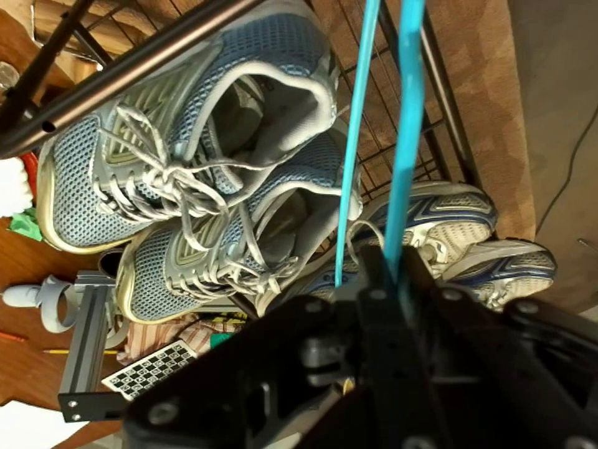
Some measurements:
(1) Which object, the spot at (474, 275) or the spot at (132, 378), has more distance to the camera?
Solution: The spot at (132, 378) is the more distant one.
(2) Report the depth value at the spot at (340, 335).
Solution: 0.121 meters, roughly.
(3) is the spot at (583, 305) further away than 7 meters from cam
Return a boolean.
Solution: False
(4) Say whether the spot at (222, 144) is located less than 0.25 meters from the camera that shot this. Return a boolean.
Solution: False
